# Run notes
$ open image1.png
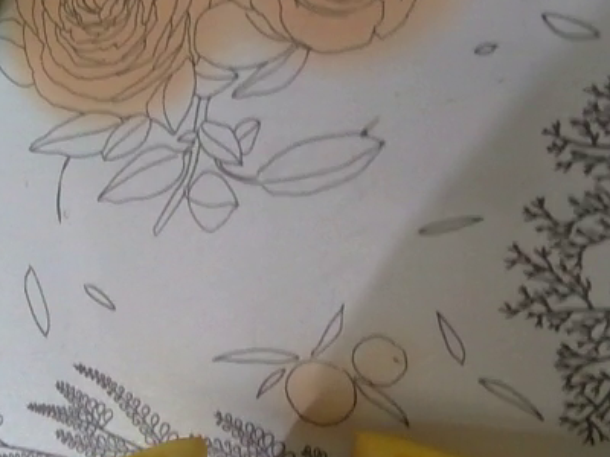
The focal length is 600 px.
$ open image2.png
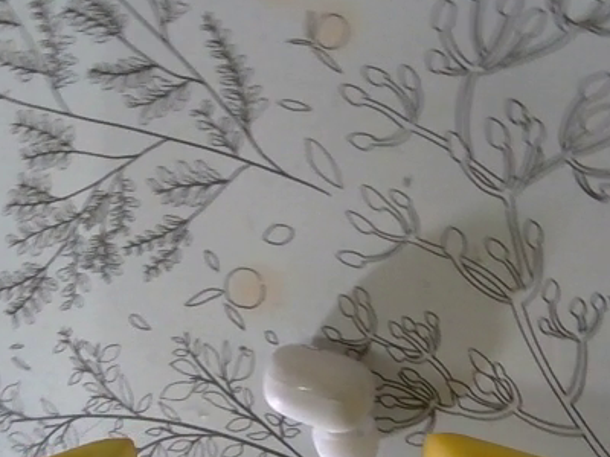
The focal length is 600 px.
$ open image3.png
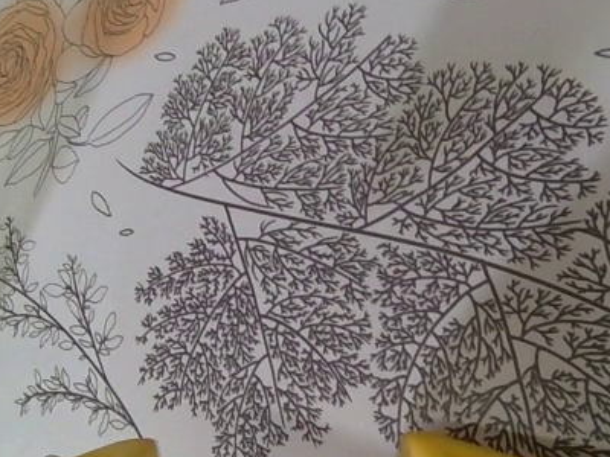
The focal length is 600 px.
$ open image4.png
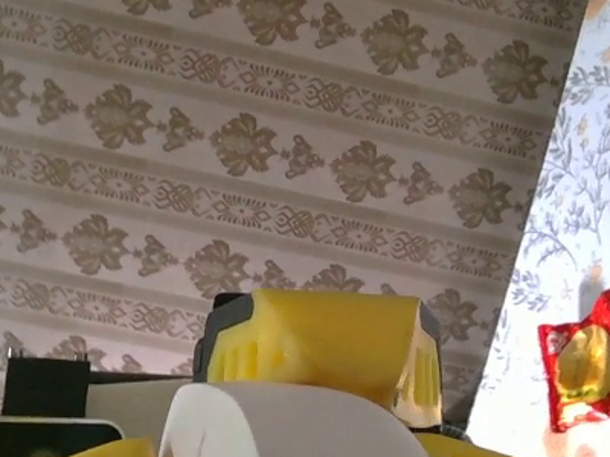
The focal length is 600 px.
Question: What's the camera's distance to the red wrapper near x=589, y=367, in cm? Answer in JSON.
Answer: {"answer_cm": 43.6}

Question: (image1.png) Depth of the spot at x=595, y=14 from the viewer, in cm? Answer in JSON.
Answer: {"answer_cm": 8.4}

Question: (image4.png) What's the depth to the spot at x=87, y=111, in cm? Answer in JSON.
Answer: {"answer_cm": 62.4}

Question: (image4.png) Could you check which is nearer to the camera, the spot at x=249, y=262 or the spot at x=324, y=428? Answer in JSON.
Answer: {"answer": "spot at x=324, y=428"}

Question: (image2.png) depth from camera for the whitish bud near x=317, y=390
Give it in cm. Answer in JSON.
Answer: {"answer_cm": 11.2}

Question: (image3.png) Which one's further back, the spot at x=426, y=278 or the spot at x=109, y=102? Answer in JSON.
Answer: {"answer": "spot at x=109, y=102"}

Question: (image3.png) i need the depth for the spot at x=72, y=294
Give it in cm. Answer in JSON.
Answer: {"answer_cm": 13.5}

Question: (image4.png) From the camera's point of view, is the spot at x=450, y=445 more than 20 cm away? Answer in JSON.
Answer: {"answer": false}

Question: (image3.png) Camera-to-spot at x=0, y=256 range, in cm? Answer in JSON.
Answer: {"answer_cm": 14.9}

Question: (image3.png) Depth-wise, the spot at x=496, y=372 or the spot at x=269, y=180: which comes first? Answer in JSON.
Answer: {"answer": "spot at x=496, y=372"}

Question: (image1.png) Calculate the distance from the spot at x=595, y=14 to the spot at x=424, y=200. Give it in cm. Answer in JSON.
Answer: {"answer_cm": 3.4}

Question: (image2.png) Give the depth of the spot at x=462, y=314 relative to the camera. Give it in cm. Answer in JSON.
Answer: {"answer_cm": 11.3}

